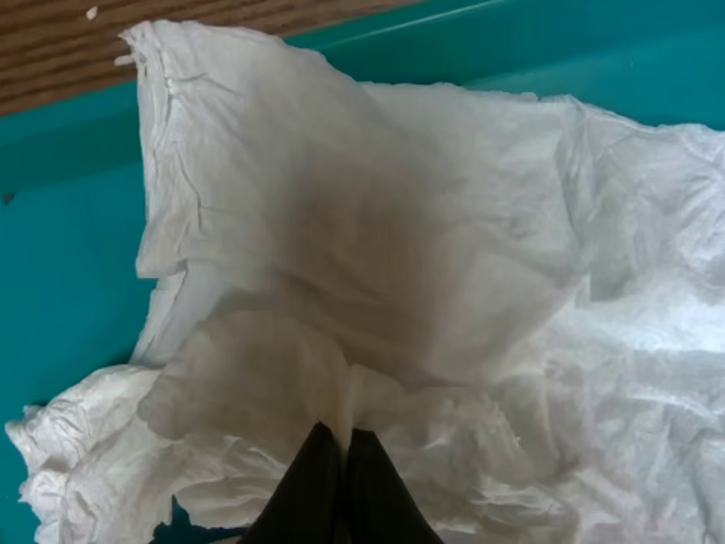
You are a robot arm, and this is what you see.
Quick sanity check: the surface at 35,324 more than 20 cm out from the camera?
No.
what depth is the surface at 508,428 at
10.7 cm.
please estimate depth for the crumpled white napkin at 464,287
11.0 cm.
